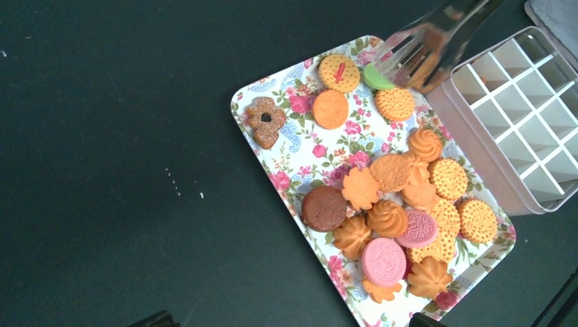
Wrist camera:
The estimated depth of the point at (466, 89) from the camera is 0.34 meters.
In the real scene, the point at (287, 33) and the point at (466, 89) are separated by 0.22 meters, point to point.
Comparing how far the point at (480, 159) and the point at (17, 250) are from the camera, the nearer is the point at (17, 250).
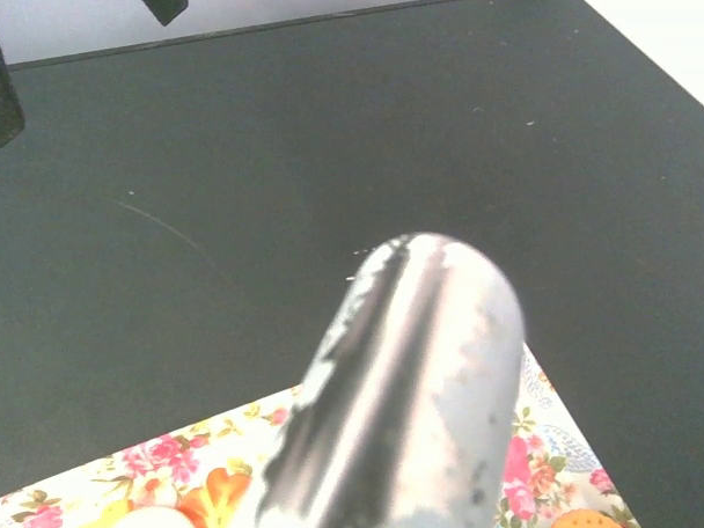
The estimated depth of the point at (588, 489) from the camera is 0.26 meters.
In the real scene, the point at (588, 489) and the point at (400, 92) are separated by 0.33 meters, point to point.
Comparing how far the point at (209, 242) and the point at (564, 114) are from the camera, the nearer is the point at (209, 242).
